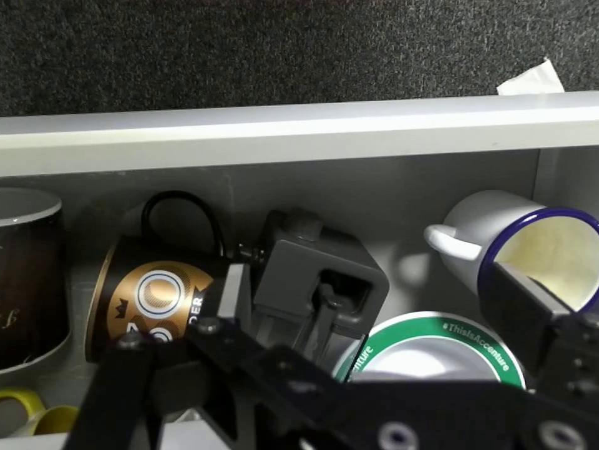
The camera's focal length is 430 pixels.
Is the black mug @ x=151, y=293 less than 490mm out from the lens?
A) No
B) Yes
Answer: B)
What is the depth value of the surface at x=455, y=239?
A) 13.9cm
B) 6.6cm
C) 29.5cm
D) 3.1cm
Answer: C)
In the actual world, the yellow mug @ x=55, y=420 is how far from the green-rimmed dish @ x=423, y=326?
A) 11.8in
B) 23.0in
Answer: A)
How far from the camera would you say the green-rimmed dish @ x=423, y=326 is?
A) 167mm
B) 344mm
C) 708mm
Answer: B)
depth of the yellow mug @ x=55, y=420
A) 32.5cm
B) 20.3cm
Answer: A)
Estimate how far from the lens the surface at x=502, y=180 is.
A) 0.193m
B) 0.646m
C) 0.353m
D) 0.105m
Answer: C)
